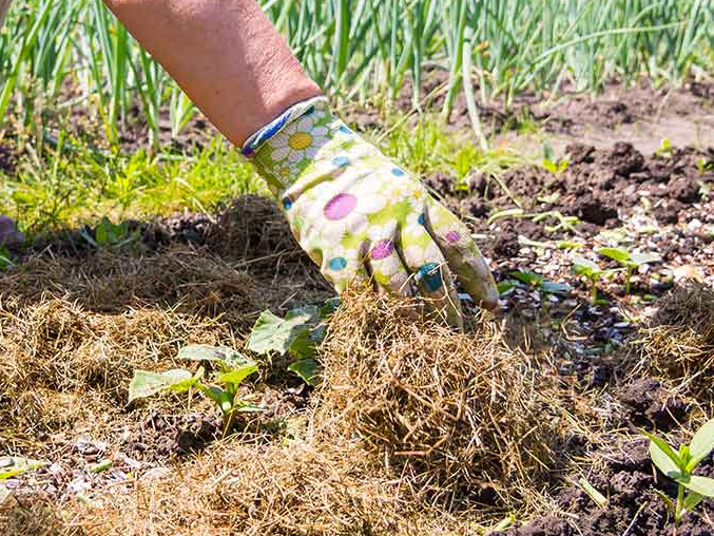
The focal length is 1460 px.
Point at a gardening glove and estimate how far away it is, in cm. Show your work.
Position in the image: (366, 211)
Edges: (263, 128), (493, 307)
Span in the image = √((493 - 263)² + (307 - 128)²) = 291 px
True span ≈ 21.0 cm
Depth = focal length × true span / span in the image = 1460 × 21.0 / 291 = 105.4 cm
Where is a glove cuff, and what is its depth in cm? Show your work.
Position in the image: (294, 141)
Edges: (256, 169), (332, 114)
Span in the image = √((332 - 256)² + (169 - 114)²) = 94 px
True span ≈ 6.9 cm
Depth = focal length × true span / span in the image = 1460 × 6.9 / 94 = 107.2 cm
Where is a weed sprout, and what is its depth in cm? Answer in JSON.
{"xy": [686, 473], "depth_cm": 94.9}
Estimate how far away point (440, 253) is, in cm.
103.6
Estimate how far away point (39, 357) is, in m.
1.120
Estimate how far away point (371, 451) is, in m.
1.002
